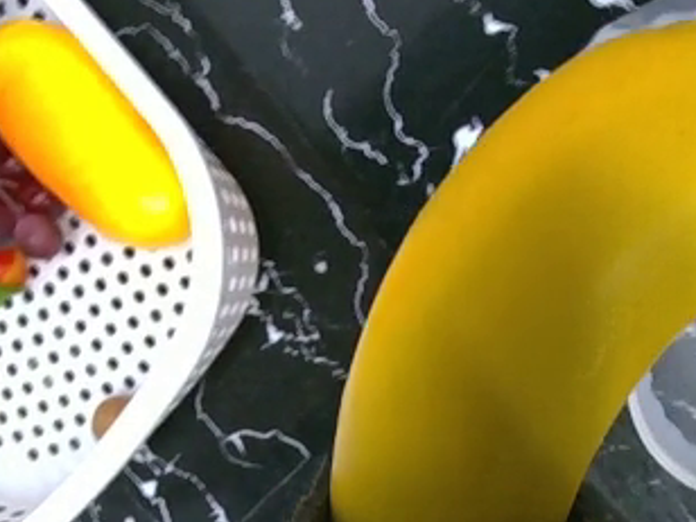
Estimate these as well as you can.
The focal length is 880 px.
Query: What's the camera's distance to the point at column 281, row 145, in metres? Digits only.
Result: 0.399
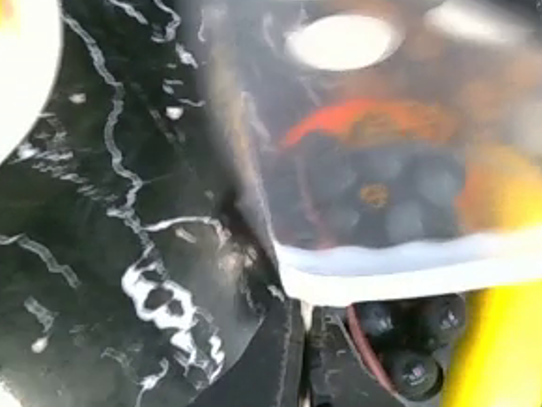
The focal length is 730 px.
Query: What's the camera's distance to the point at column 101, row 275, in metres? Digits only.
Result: 0.377
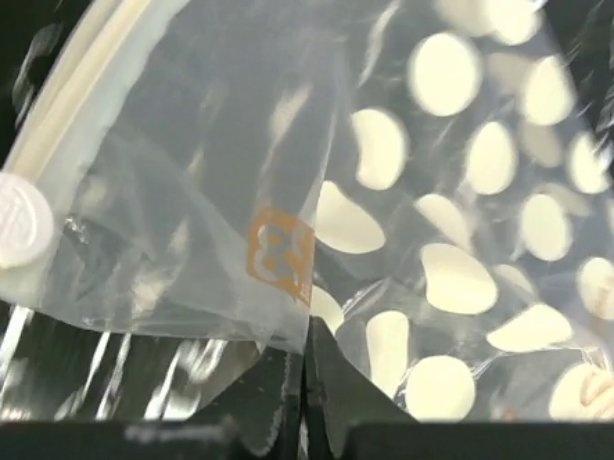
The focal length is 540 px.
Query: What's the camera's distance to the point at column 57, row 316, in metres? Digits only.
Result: 0.224
